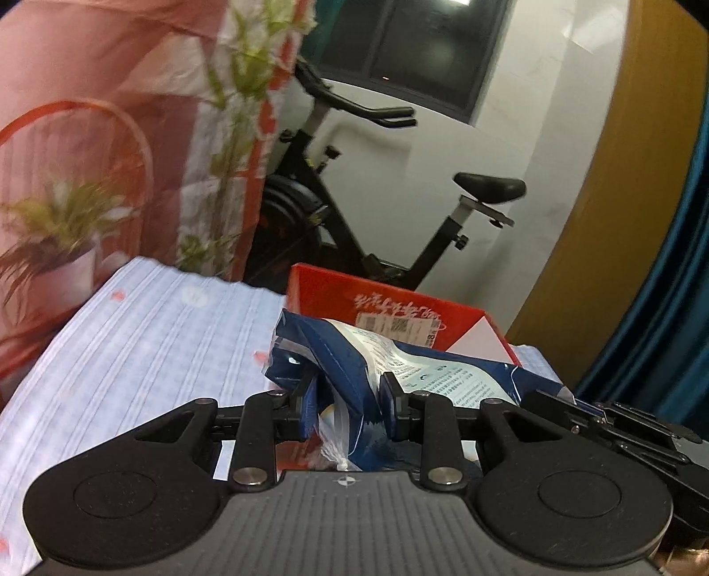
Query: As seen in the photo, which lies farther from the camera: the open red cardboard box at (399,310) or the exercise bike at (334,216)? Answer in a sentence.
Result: The exercise bike is the farther one.
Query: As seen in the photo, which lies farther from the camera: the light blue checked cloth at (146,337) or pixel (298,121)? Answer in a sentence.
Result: Pixel (298,121) is the farther one.
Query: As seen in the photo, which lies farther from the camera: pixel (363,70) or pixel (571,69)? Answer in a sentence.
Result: Pixel (363,70) is the farther one.
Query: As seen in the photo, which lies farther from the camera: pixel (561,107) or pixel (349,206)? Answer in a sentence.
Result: Pixel (349,206) is the farther one.
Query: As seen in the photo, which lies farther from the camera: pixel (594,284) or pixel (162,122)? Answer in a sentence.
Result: Pixel (594,284) is the farther one.
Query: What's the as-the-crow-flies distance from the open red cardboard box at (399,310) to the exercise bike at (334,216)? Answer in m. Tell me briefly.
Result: Approximately 0.727 meters.
